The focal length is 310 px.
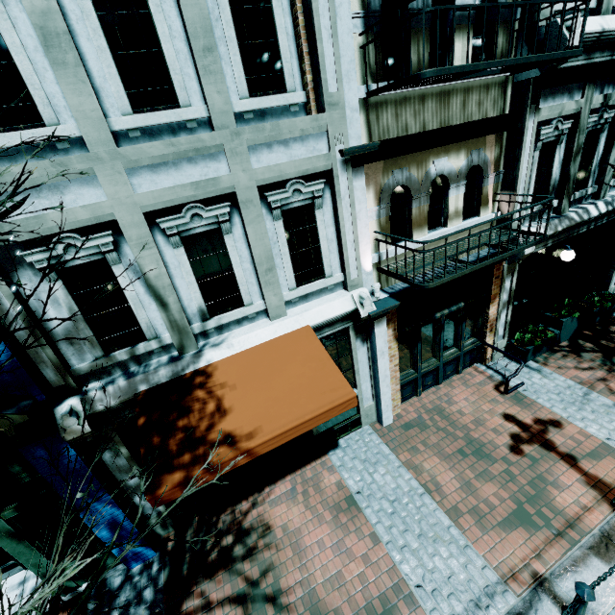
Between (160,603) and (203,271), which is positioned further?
(160,603)

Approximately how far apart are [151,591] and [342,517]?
11.8 ft

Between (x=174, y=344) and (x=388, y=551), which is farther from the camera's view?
(x=388, y=551)

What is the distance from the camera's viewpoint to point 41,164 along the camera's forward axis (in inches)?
138

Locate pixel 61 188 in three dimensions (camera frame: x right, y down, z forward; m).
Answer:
(-2.96, -1.43, 3.70)

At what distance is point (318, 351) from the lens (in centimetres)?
520

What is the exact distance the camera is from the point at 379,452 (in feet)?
23.0

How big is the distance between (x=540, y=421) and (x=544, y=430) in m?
0.24

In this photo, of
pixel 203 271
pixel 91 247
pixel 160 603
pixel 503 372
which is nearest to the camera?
pixel 91 247

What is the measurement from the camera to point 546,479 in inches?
233

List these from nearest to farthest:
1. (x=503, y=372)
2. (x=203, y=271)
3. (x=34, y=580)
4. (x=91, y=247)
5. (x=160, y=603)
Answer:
(x=91, y=247)
(x=203, y=271)
(x=160, y=603)
(x=34, y=580)
(x=503, y=372)

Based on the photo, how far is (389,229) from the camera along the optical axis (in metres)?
6.14

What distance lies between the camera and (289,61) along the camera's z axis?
457 cm

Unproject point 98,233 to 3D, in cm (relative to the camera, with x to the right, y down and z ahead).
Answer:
(-280, -100, 412)

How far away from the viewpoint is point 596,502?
546 centimetres

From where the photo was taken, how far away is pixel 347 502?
6.20 metres

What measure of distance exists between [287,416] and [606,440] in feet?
22.4

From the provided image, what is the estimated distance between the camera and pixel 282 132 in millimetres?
4438

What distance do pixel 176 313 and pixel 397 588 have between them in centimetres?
559

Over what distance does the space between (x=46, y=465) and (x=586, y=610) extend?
26.0 ft

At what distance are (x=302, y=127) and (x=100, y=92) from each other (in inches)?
103

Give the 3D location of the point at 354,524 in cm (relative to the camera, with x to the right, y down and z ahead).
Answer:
(88, 411, 583)

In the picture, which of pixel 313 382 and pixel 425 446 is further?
pixel 425 446
